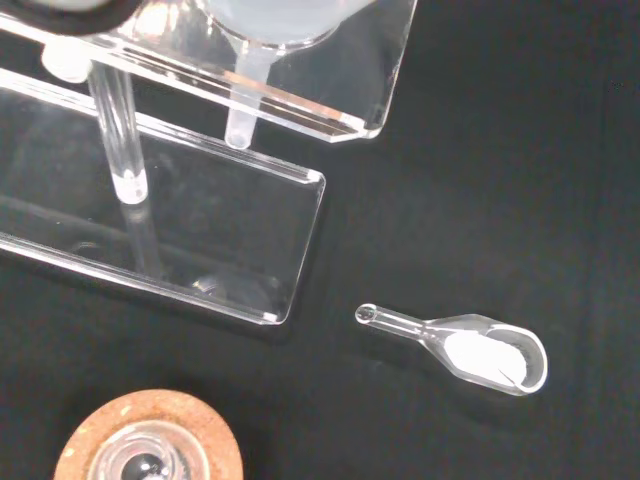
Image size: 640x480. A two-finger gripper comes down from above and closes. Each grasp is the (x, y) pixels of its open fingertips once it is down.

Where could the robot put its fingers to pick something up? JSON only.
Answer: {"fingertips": [[467, 391], [491, 308]]}

